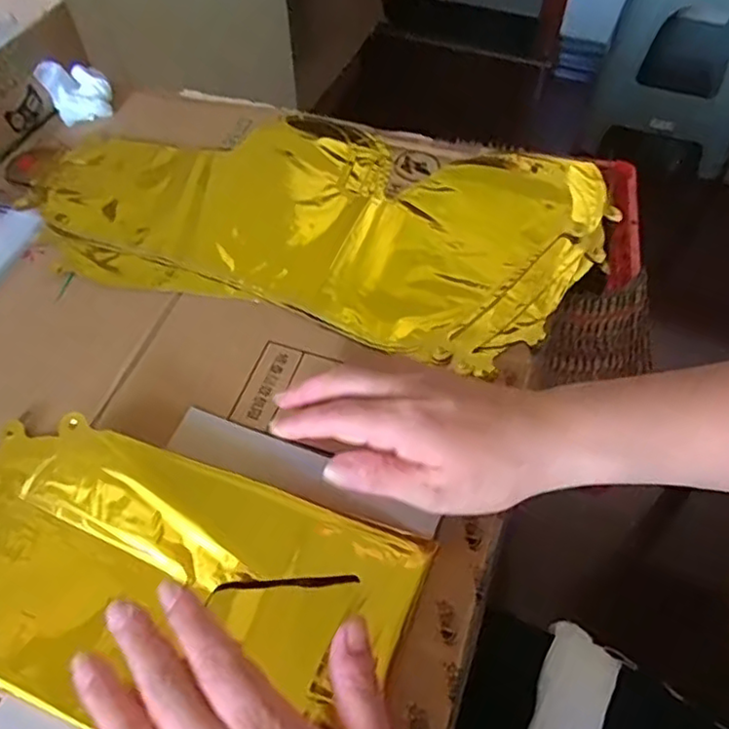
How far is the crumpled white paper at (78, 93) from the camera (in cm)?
56.9
